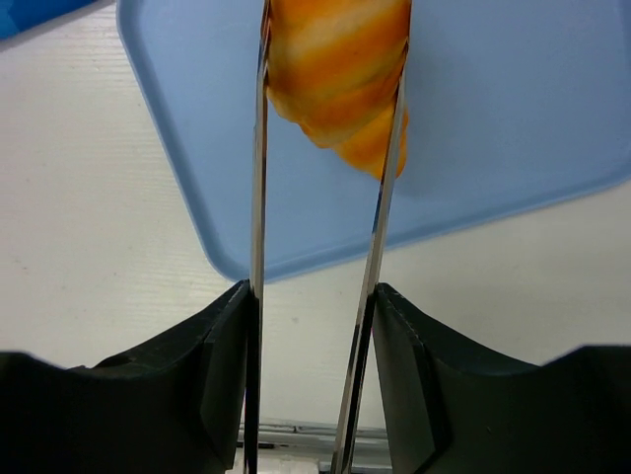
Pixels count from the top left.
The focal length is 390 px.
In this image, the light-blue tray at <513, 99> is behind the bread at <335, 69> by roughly 9 cm.
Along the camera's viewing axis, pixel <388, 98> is 18 cm out.
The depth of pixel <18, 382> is 4 cm.
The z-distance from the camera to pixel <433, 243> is 28 cm.
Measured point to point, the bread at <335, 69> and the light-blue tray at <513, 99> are 15 cm apart.
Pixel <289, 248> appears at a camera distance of 29 cm.
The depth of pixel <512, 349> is 29 cm.
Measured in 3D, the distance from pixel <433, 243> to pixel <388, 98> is 13 cm.
